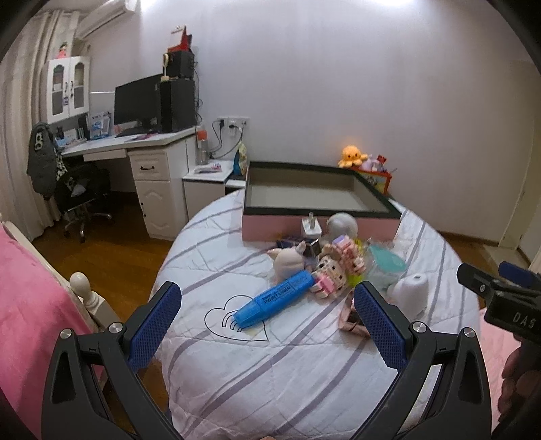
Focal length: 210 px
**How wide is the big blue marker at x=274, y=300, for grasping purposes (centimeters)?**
2.8 cm

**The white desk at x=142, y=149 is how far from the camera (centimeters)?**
102.6 cm

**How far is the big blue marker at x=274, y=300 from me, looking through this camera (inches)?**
8.3 in

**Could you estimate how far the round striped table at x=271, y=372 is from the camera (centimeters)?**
15.4 cm

